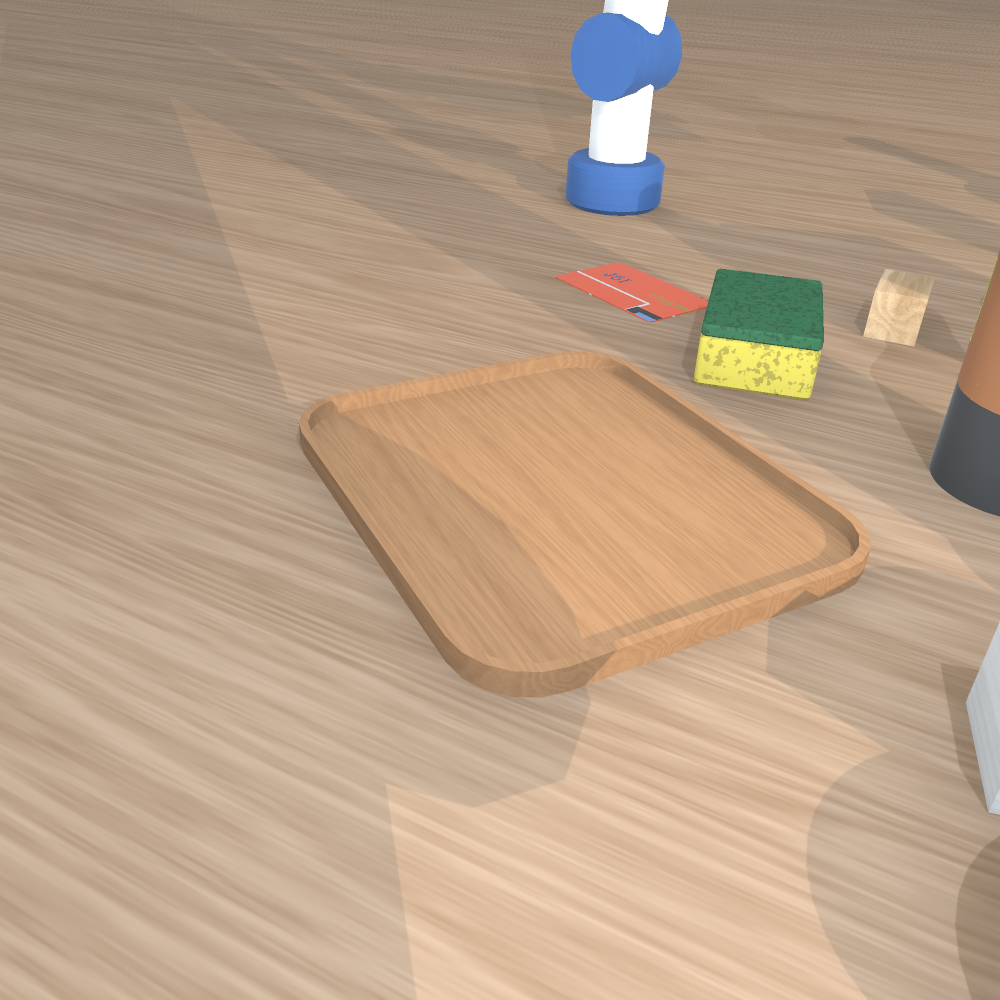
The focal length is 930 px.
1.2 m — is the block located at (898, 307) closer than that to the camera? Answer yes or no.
Yes.
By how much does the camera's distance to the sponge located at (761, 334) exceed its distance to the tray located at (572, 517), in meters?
0.085 m.
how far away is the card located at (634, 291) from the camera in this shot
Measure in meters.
0.560 m.
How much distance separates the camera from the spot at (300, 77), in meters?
1.166 m.
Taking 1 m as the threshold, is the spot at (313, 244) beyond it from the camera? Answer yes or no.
No.
